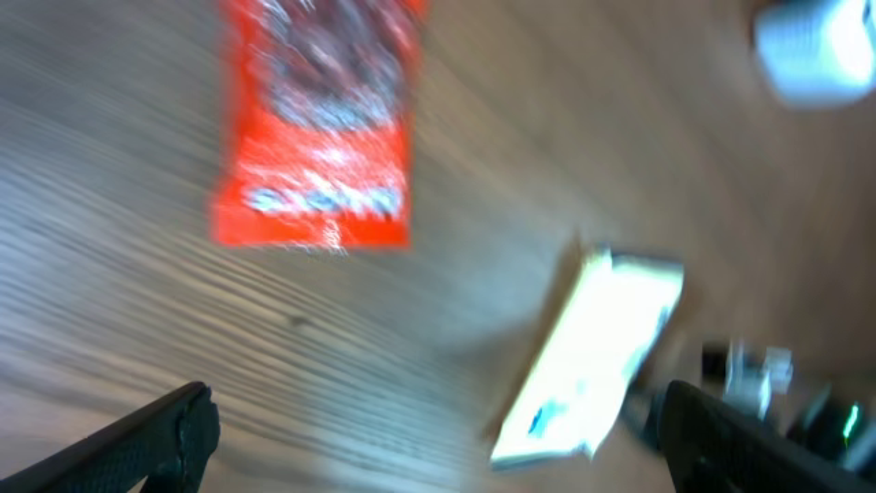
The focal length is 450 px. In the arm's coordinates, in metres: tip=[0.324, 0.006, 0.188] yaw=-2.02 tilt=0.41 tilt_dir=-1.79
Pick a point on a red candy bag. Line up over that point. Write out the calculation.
Red candy bag: at (323, 52)
Going straight down, the gripper lands at: (313, 200)
Gap right in the image: about 0.009 m
Gap up in the image: about 0.075 m
Image right, in the arm's axes = (cos(yaw), sin(yaw)) = (cos(-2.02), sin(-2.02)) = (-0.434, -0.901)
Image up, in the arm's axes = (-sin(yaw), cos(yaw)) = (0.901, -0.434)
Move = gap right * image right + gap up * image up = 0.009 * (-0.434, -0.901) + 0.075 * (0.901, -0.434) = (0.064, -0.041) m
Goal = tip + move = (0.324, 0.006) + (0.064, -0.041) = (0.388, -0.035) m
Length of the move = sqrt(0.064^2 + (-0.041)^2) = 0.076 m
Lined up before the move (within 0.02 m)? 0.076 >= 0.02, so no
